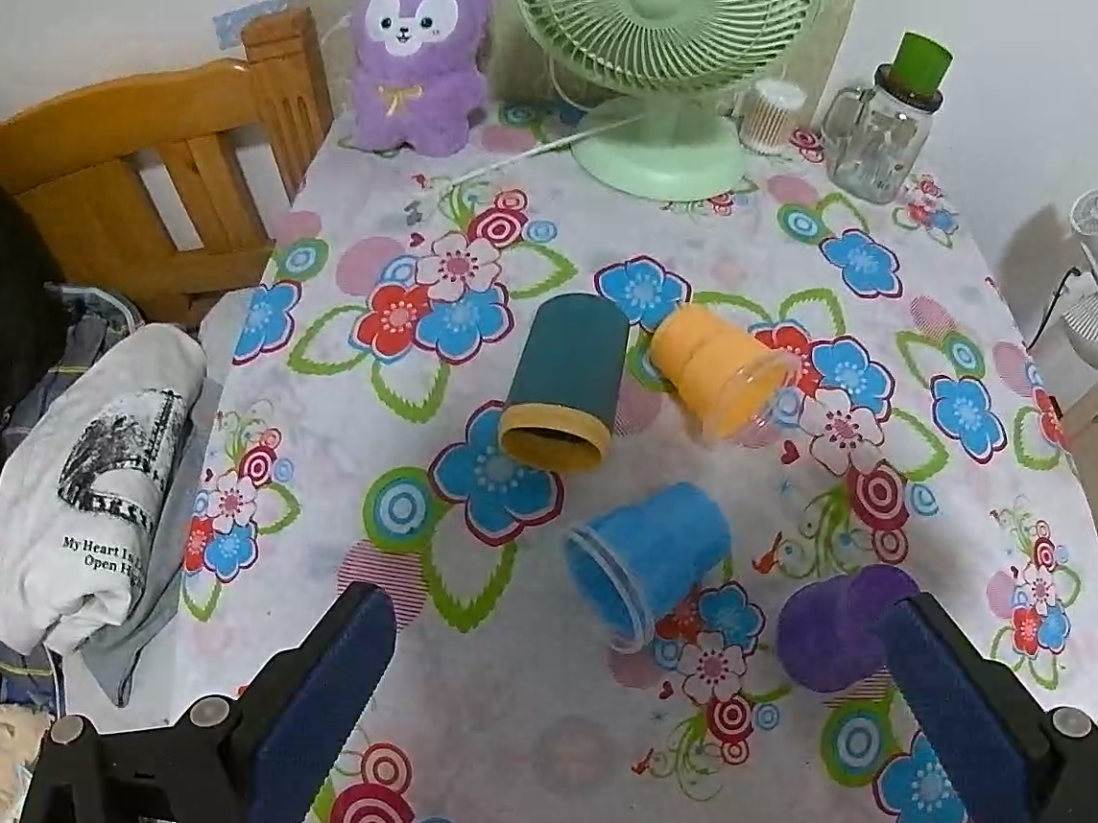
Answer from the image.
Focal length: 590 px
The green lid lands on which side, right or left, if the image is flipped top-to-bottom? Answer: right
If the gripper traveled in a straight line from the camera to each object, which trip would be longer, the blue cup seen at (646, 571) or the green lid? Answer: the green lid
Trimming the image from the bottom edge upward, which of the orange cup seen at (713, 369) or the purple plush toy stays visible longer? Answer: the purple plush toy
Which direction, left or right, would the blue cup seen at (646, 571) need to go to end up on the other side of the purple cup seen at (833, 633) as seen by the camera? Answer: right
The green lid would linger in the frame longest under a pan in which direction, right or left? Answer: right
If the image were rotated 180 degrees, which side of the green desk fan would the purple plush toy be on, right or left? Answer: right
